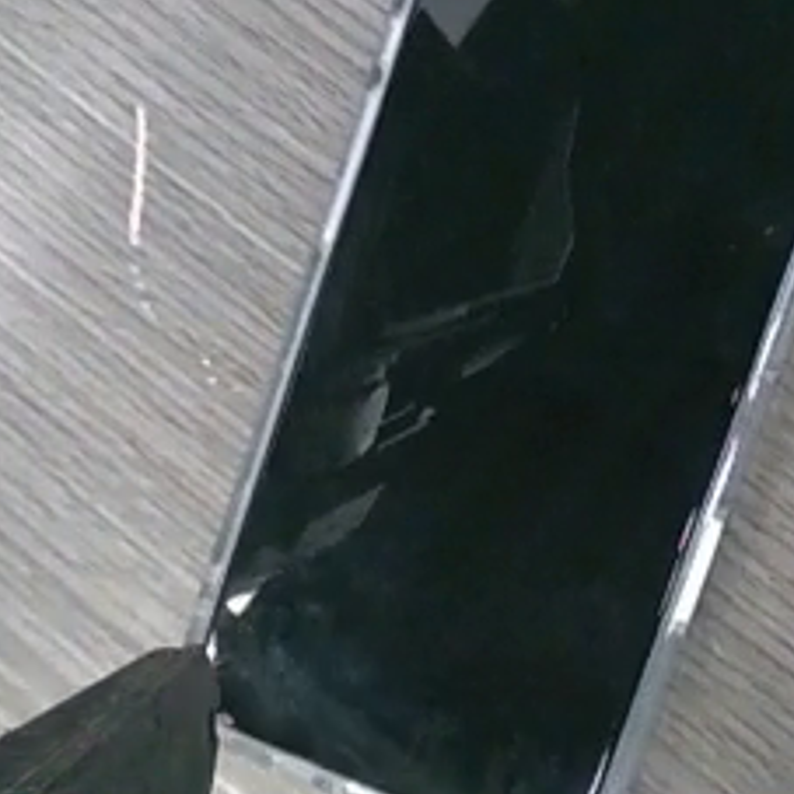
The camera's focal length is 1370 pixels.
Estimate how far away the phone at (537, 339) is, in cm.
21.8
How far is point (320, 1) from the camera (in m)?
0.226
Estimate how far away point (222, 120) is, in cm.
22.9
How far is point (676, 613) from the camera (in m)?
0.209
